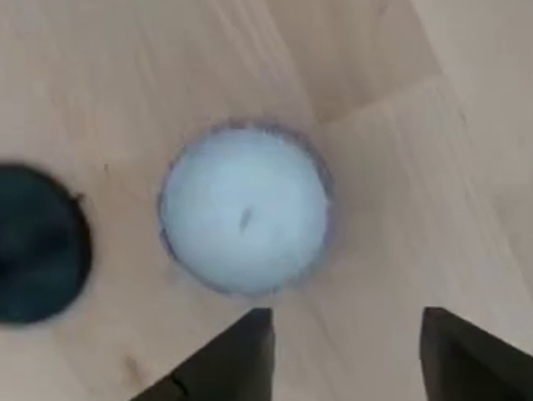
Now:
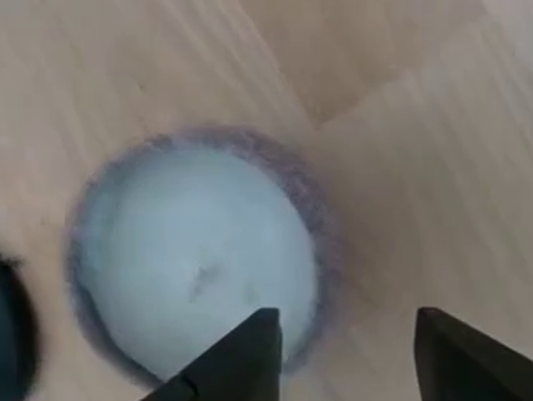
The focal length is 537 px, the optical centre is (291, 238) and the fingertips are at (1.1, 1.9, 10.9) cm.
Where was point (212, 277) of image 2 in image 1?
[255, 220]
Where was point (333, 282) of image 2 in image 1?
[327, 231]
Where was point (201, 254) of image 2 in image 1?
[248, 204]
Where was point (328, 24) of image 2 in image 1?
[337, 52]
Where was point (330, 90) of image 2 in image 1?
[332, 102]
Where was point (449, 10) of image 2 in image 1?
[417, 61]
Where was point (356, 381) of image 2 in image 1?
[335, 303]
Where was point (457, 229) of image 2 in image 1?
[408, 208]
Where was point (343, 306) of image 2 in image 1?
[334, 248]
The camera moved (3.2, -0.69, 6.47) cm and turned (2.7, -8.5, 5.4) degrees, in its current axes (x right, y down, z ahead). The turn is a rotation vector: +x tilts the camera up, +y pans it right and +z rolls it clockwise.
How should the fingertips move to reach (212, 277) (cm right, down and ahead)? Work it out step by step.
Match in image 1: (255, 220)
Lens distortion: small
With the camera's turn undone = (255, 220) rotated by (-2.7, 8.5, -5.4) degrees = (334, 245)
Parallax in x = 334 - 212 = 122 px
Pixels from centre = 334 - 291 = 43 px
Depth = (focal length * move right - pixels from centre * move ahead) / parallax = (537 * 3.2 - 43 * 6.47) / 122 = (1718.4 - 278.21) / 122 = 1440.19 / 122 = 11.8 cm
Right of the camera = (x - centre x) * depth / focal length = (212 - 291) * 11.8 / 537 = -1.7 cm
Down from the camera = (y - centre y) * depth / focal length = (277 - 238) * 11.8 / 537 = 0.9 cm
From the fingertips = (right, down, depth) - fingertips = (-1.7, 0.9, 11.8) - (1.1, 1.9, 10.9) = (-2.8, -1.0, 0.9) cm
Between the fingers? maybe
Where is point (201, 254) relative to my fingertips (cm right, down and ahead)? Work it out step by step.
Match in image 1: (248, 204)
Lens distortion: small
With the camera's turn undone = (248, 204) rotated by (-2.7, 8.5, -5.4) degrees = (326, 230)
Parallax in x = 326 - 201 = 125 px
Pixels from centre = 326 - 291 = 35 px
Depth = (focal length * move right - pixels from centre * move ahead) / parallax = (537 * 3.2 - 35 * 6.47) / 125 = (1718.4 - 226.45) / 125 = 1491.95 / 125 = 11.9 cm
Right of the camera = (x - centre x) * depth / focal length = (201 - 291) * 11.9 / 537 = -2.0 cm
Down from the camera = (y - centre y) * depth / focal length = (254 - 238) * 11.9 / 537 = 0.4 cm
From the fingertips = (right, down, depth) - fingertips = (-2.0, 0.4, 11.9) - (1.1, 1.9, 10.9) = (-3.1, -1.5, 1.0) cm
Between the fingers? maybe
